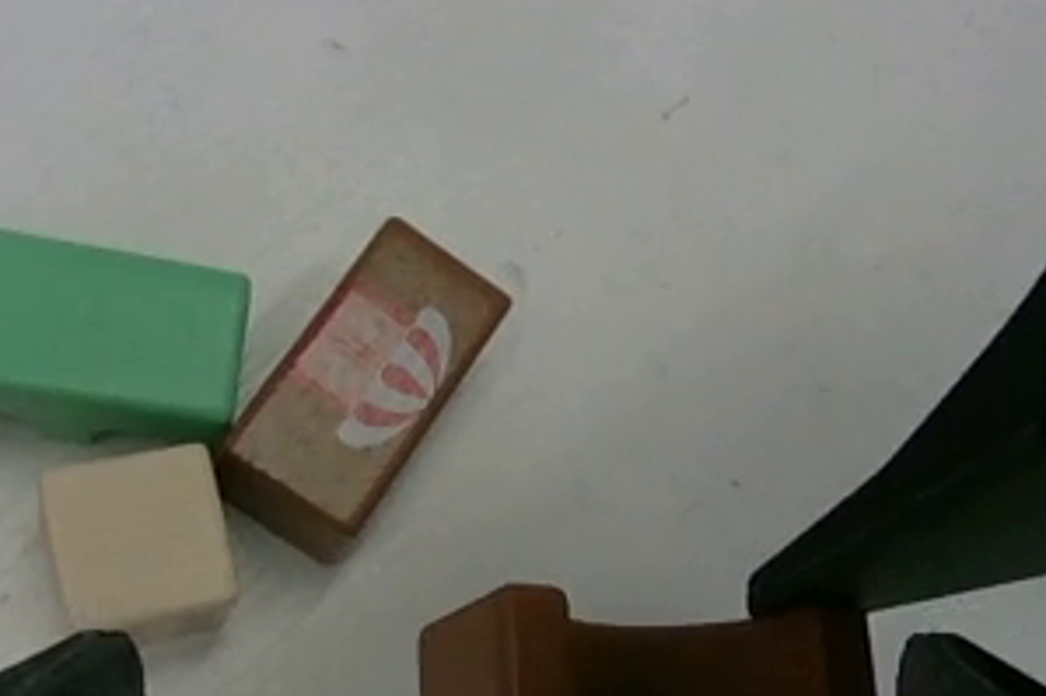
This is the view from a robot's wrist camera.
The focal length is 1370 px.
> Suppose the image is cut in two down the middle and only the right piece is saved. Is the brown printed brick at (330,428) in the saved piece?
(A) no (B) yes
A
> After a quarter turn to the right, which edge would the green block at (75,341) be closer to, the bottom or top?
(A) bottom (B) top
B
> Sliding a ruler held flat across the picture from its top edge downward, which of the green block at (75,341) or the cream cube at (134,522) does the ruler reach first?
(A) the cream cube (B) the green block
B
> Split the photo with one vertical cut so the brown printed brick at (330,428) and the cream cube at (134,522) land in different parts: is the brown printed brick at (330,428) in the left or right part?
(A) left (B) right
B
